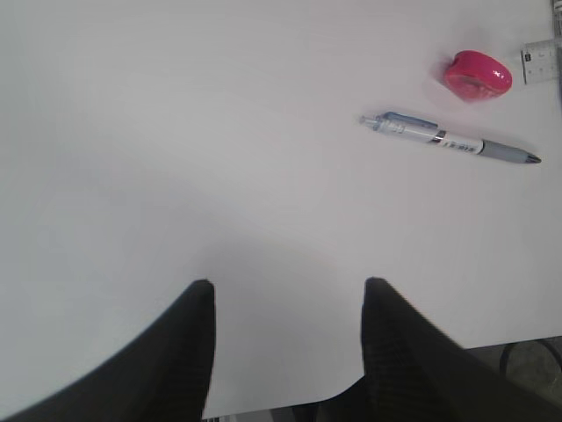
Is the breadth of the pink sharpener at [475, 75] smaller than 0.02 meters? no
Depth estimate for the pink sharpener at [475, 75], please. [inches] 11.5 inches
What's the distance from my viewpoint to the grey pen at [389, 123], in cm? 30.4 centimeters
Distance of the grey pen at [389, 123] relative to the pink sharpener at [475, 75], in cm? 6.3 centimeters
